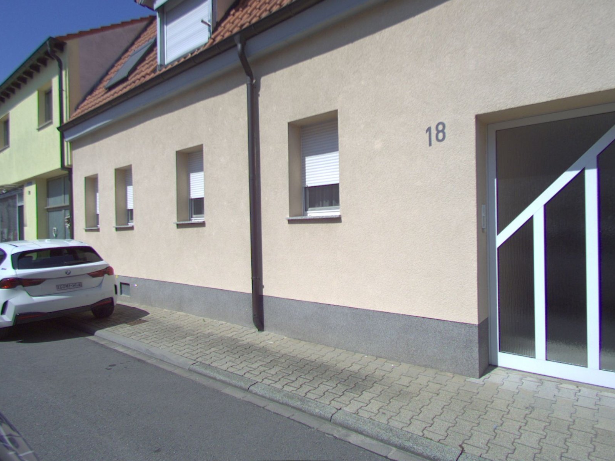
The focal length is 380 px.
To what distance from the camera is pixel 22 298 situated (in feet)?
17.7

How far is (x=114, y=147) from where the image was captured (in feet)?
27.6

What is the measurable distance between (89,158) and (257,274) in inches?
254

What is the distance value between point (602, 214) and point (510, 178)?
80 cm

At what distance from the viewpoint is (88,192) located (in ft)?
31.8

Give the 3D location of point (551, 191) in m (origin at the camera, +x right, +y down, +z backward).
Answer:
(2.29, -0.36, -3.65)

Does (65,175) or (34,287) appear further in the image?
(65,175)

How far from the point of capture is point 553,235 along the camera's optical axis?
3.67m

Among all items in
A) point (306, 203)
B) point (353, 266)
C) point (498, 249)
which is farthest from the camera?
point (306, 203)

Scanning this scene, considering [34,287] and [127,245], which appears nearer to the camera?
[34,287]

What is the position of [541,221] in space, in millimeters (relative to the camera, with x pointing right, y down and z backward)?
(2223, -84, -3698)

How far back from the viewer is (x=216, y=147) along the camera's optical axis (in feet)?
20.1

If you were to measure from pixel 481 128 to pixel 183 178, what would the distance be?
16.9ft

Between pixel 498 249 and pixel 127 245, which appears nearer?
pixel 498 249

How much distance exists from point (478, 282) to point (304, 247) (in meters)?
2.14

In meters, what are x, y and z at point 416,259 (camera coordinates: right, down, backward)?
(1.14, 0.30, -4.06)

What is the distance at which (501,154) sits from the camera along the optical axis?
3.89 m

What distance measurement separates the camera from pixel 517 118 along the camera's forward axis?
12.5 feet

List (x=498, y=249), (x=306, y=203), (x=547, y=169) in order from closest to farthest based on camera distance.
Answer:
1. (x=547, y=169)
2. (x=498, y=249)
3. (x=306, y=203)

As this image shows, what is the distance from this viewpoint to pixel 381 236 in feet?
14.1

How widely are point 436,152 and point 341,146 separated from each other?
146cm

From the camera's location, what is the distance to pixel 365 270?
4.42m

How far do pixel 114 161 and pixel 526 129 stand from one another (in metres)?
7.95
